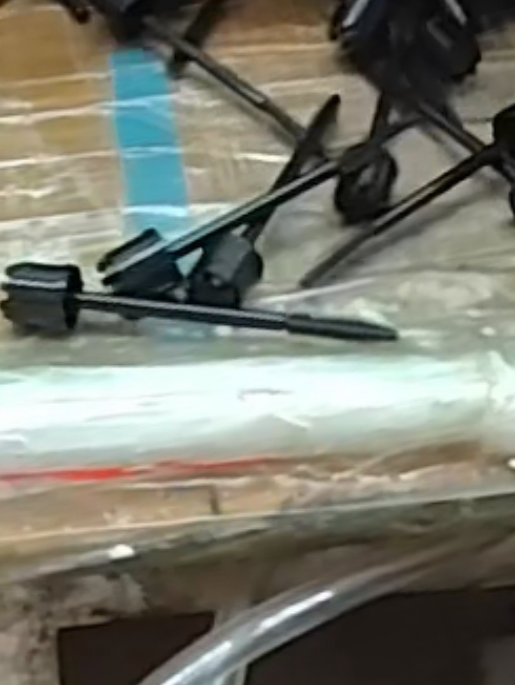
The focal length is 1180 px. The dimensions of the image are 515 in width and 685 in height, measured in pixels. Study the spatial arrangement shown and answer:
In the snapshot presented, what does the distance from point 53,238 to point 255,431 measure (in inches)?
3.31

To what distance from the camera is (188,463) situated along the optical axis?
0.238m

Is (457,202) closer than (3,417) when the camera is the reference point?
No

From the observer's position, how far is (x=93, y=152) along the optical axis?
309mm

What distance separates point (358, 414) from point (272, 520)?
2.8cm

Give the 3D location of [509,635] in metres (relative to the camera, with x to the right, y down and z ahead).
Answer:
(0.065, 0.076, 0.314)

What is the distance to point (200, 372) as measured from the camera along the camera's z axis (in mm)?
243

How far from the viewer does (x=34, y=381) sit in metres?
0.240

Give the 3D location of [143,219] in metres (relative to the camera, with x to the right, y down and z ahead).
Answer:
(-0.029, -0.031, 0.295)

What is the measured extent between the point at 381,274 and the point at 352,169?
29 mm

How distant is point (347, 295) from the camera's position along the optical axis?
0.279m

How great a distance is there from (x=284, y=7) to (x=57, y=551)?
0.194 m

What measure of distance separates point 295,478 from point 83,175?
0.108 m

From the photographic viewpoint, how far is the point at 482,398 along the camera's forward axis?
0.244 metres

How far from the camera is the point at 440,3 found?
342mm

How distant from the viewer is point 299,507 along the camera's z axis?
241mm

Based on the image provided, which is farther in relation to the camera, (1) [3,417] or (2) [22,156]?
(2) [22,156]

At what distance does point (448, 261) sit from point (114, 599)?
0.130 m

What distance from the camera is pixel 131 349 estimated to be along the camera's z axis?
0.260 meters

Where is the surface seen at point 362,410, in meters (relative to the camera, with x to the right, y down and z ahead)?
(0.021, 0.014, 0.239)
